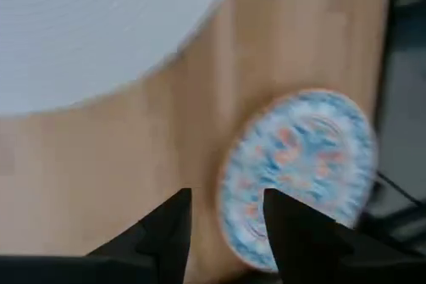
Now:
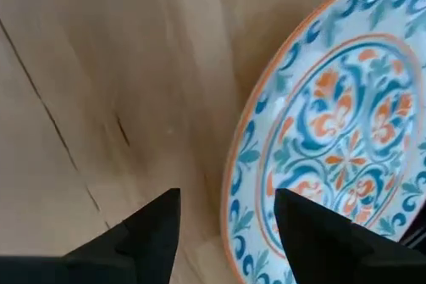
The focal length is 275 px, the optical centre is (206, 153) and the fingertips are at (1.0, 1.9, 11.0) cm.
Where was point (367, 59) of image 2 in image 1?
[310, 126]
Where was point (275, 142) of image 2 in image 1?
[252, 161]
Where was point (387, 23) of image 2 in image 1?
[320, 109]
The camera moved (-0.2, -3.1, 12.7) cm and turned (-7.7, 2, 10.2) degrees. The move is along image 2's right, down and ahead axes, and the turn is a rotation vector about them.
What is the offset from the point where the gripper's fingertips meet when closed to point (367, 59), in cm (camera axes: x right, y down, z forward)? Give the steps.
Match in image 1: (310, 126)
Lens distortion: small
Without the rotation = (310, 126) rotated by (7.7, -2, -10.2) degrees = (292, 71)
Shift in x = 292 - 367 = -75 px
Pixels from centre = 292 - 206 = 86 px
Depth = (focal length * move right - pixels from centre * move ahead) / shift = (275 * (-0.2) - 86 * 12.7) / (-75) = (-55 - 1092.2) / (-75) = -1147.2 / (-75) = 15.3 cm
Right of the camera = (x - centre x) * depth / focal length = (367 - 206) * 15.3 / 275 = 9.0 cm
Down from the camera = (y - centre y) * depth / focal length = (59 - 153) * 15.3 / 275 = -5.2 cm
Offset = (right, down, depth) - fingertips = (9.0, -5.2, 15.3) - (1.0, 1.9, 11.0) = (8.0, -7.1, 4.3) cm
If I closed now, would that point be between the fingertips? no
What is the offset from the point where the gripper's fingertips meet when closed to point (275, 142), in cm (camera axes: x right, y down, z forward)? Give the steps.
Match in image 1: (252, 161)
Lens distortion: small
Without the rotation = (252, 161) rotated by (7.7, -2, -10.2) degrees = (240, 117)
Shift in x = 240 - 275 = -35 px
Pixels from centre = 240 - 206 = 34 px
Depth = (focal length * move right - pixels from centre * move ahead) / shift = (275 * (-0.2) - 34 * 12.7) / (-35) = (-55 - 431.8) / (-35) = -486.8 / (-35) = 13.9 cm
Right of the camera = (x - centre x) * depth / focal length = (275 - 206) * 13.9 / 275 = 3.5 cm
Down from the camera = (y - centre y) * depth / focal length = (142 - 153) * 13.9 / 275 = -0.6 cm
Offset = (right, down, depth) - fingertips = (3.5, -0.6, 13.9) - (1.0, 1.9, 11.0) = (2.5, -2.5, 2.9) cm
If I closed now, would that point be between the fingertips? no
